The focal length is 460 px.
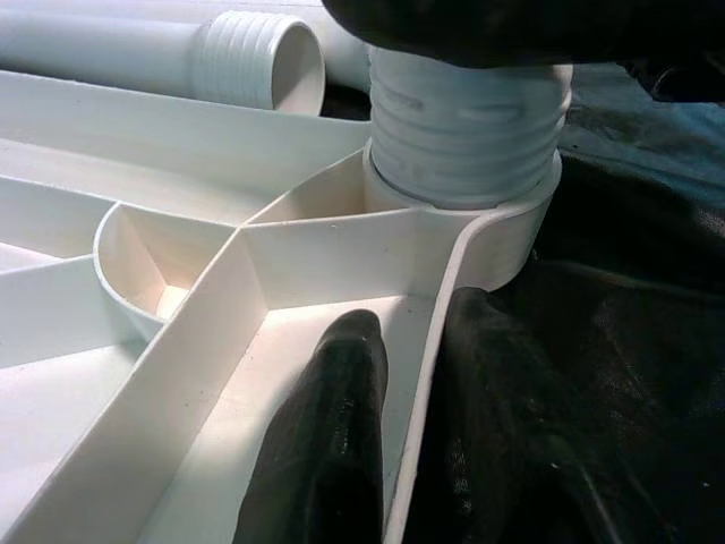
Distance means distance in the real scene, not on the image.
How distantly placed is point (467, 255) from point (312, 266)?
42mm

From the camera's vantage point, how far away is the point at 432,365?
81 mm

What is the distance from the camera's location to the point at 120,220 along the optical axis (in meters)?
0.122

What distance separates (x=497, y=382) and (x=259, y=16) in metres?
0.160

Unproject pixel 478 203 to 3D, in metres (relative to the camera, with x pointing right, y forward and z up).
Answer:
(0.025, 0.106, 0.016)

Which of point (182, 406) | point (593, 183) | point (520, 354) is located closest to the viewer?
point (520, 354)

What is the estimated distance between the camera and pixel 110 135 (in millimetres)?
189

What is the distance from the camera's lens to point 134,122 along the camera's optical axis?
0.579 feet

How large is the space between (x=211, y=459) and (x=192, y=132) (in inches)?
4.65

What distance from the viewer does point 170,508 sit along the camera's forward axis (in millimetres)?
98

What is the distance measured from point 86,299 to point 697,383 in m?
0.148

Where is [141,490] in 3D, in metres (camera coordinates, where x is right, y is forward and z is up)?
(-0.047, 0.093, -0.044)

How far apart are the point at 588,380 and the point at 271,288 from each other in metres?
0.082

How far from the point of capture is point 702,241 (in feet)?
0.423

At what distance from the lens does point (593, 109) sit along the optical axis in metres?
0.183

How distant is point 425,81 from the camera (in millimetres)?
92

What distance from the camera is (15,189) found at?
140mm

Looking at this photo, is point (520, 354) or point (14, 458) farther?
point (14, 458)

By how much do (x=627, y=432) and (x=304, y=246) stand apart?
8.5 cm

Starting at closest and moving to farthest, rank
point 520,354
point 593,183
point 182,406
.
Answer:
point 520,354
point 182,406
point 593,183

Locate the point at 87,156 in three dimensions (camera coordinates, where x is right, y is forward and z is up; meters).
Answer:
(-0.126, 0.201, 0.052)

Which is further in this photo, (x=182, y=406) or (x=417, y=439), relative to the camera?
(x=182, y=406)

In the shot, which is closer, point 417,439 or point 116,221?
point 417,439
